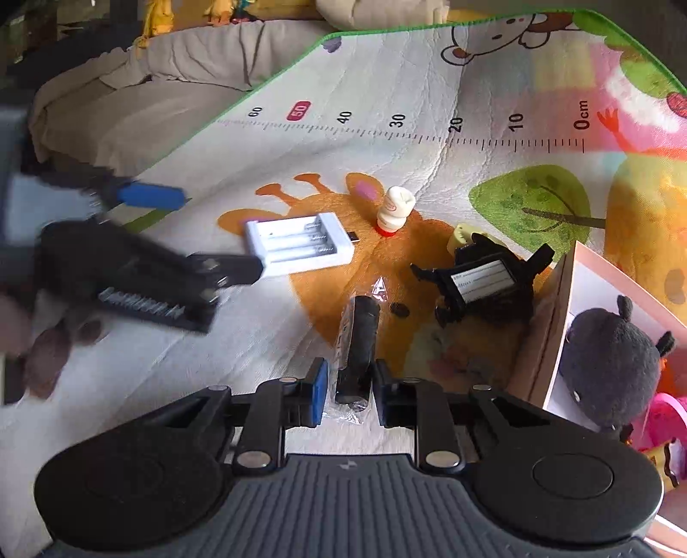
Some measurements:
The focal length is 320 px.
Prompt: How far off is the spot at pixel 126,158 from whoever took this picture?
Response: 66.1 centimetres.

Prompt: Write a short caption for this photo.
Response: A robot gripper at work among small objects on a cartoon animal play mat.

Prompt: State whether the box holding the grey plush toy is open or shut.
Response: Open at the top

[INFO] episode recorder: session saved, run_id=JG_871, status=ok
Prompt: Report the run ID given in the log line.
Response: The run ID is JG_871.

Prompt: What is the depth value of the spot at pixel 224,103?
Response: 89.4 centimetres.

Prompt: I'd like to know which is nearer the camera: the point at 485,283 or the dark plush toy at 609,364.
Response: The dark plush toy.

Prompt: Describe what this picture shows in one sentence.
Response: A black robotic gripper reaches over a colorful children's play mat toward a dark item in clear plastic wrap, with a white battery-holder-like case, a black device and a box of toys nearby.

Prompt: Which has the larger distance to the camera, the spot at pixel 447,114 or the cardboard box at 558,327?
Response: The spot at pixel 447,114.

